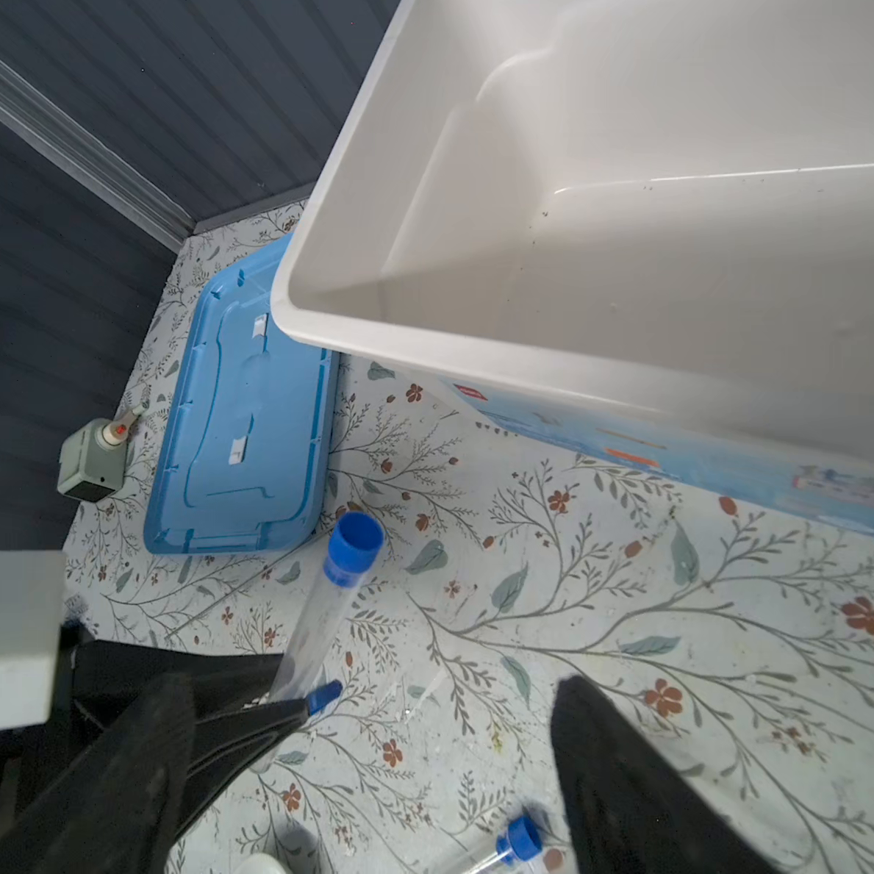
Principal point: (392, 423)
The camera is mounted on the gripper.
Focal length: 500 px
Give the vector from the gripper fingertips to the test tube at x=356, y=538 in cm, in the camera frame with x right, y down, z forward. [-0.4, -1.7, 5.5]
